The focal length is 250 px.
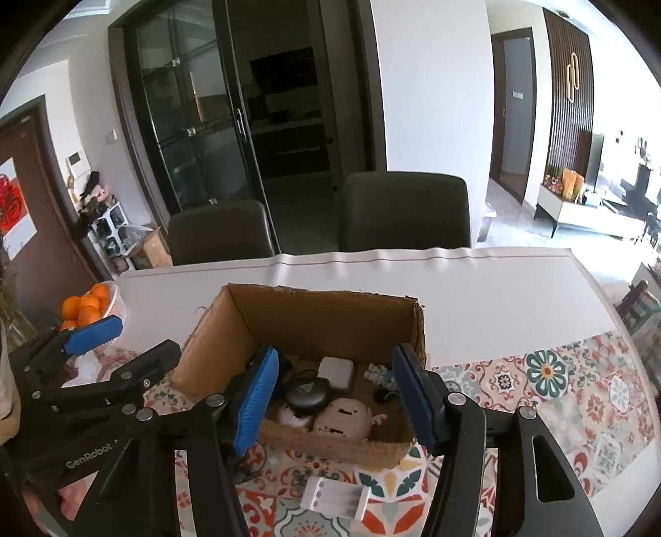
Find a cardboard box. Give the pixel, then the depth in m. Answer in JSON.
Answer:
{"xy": [330, 318], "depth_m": 0.294}

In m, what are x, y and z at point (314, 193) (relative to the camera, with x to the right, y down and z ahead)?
(-0.221, -0.993, 2.667)

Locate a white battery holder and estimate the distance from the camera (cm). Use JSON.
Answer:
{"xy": [336, 495], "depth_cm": 22.5}

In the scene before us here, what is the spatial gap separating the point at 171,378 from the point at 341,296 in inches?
7.85

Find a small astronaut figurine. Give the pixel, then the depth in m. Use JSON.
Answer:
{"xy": [379, 375], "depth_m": 0.318}

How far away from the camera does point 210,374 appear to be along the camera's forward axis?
10.47 inches

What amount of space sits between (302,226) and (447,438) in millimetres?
2197

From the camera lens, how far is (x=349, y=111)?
119.7 cm

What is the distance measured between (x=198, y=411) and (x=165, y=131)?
71.23 inches

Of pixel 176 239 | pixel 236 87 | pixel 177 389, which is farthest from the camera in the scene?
pixel 236 87

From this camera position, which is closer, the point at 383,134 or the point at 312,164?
the point at 383,134

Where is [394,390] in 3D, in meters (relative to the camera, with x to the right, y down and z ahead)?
(0.078, 0.138, 0.307)

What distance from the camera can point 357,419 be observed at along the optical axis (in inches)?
10.16

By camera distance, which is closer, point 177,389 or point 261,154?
point 177,389

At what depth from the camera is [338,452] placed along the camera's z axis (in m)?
0.194

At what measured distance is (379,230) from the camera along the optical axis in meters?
0.706

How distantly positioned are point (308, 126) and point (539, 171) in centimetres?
267.7

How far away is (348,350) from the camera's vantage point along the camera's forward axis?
33.0 centimetres

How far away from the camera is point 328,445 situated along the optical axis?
0.582 ft

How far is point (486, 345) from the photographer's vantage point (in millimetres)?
355

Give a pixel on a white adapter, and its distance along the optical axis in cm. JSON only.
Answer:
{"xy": [336, 369], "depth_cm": 33.0}
